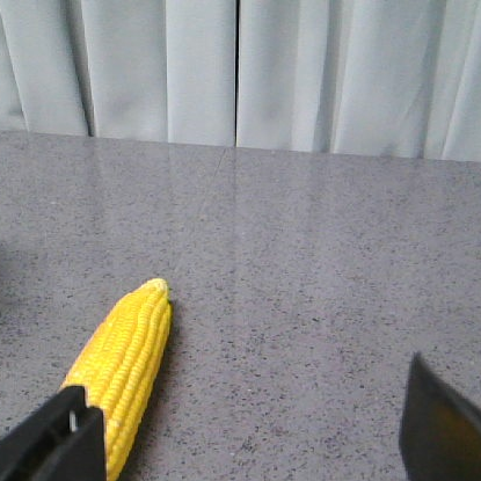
1. I want to know the distance between the gripper fingertips and the corn.
[a] 0.36 metres
[b] 0.23 metres
[b] 0.23 metres
